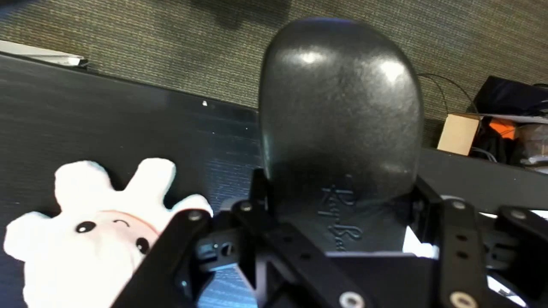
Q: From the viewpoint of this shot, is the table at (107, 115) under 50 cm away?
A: Yes
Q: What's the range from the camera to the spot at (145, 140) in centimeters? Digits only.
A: 28.7
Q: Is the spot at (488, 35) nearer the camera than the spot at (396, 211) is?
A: No
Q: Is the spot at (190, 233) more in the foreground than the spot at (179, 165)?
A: Yes
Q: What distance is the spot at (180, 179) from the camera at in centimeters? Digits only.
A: 30.5
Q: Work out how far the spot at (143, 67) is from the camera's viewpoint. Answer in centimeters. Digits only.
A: 92.9
